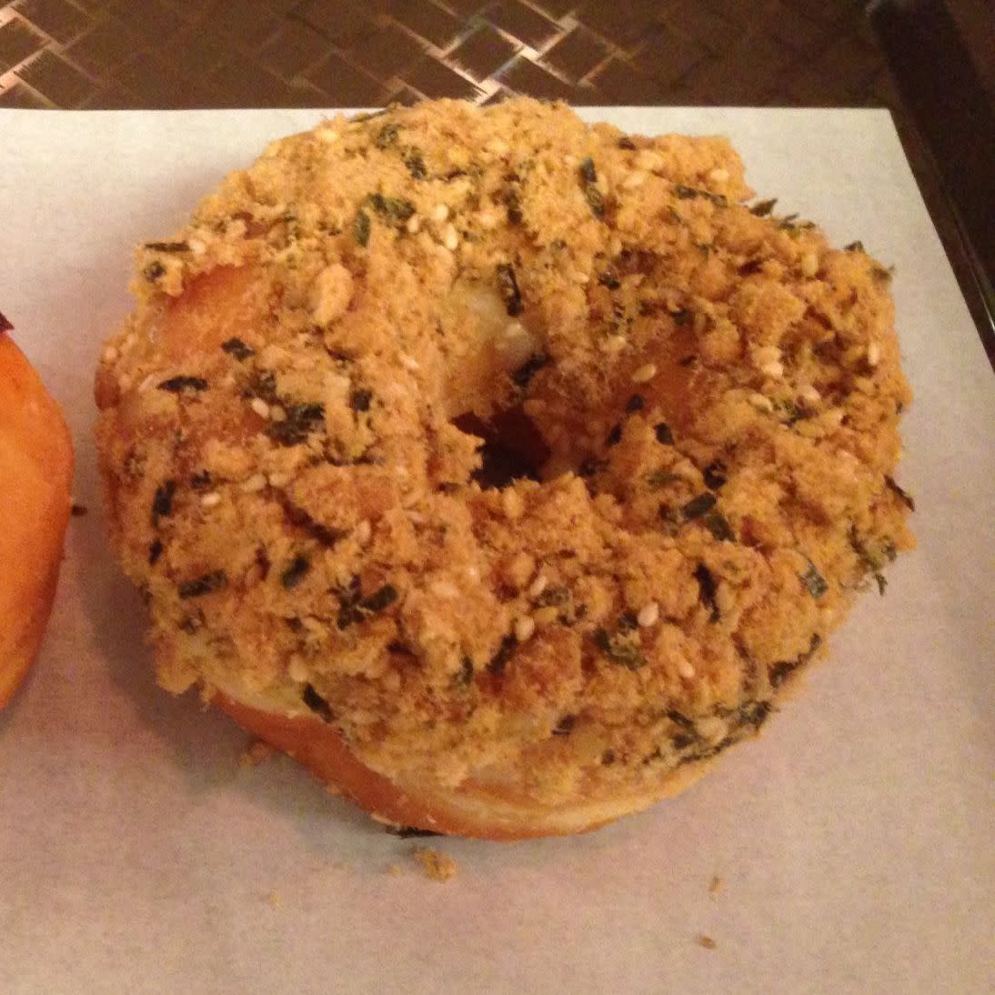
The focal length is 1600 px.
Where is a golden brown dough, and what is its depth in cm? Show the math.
Location: (580, 487)
Opposite edges: (103, 452), (897, 457)
Apparent size = sqrt((897 - 103)**2 + (457 - 452)**2) = 794 px
Physical size ~ 9.2 cm
Distance from the camera = focal length * physical size / apparent size = 1600 * 9.2 / 794 = 18.5 cm
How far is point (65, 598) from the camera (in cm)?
21.0
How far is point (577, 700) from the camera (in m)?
0.17
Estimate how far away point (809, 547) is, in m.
0.18
